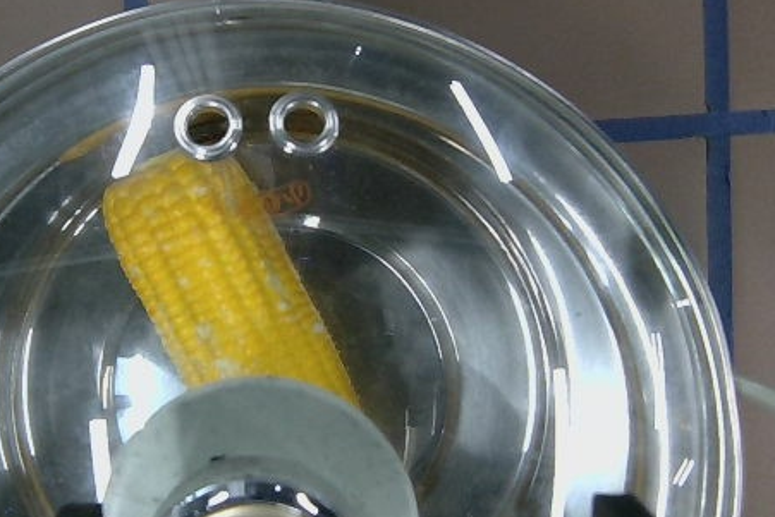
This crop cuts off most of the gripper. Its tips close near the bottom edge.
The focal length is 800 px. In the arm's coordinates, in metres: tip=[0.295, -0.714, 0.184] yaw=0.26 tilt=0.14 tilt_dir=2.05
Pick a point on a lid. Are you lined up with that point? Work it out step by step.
Lid: at (198, 193)
Spot straight below the gripper: (342, 514)
Error right in the image: about -0.039 m
Error up in the image: about 0.071 m
Image right, in the arm's axes = (cos(yaw), sin(yaw)) = (cos(0.26), sin(0.26)) = (0.966, 0.257)
Image up, in the arm's axes = (-sin(yaw), cos(yaw)) = (-0.257, 0.966)
Move = error right * image right + error up * image up = -0.039 * (0.966, 0.257) + 0.071 * (-0.257, 0.966) = (-0.056, 0.059) m
Target = tip + move = (0.295, -0.714) + (-0.056, 0.059) = (0.239, -0.655) m
Length of the move = sqrt((-0.056)^2 + 0.059^2) = 0.081 m
Lined up (within 0.02 m)? 0.081 >= 0.02, so no
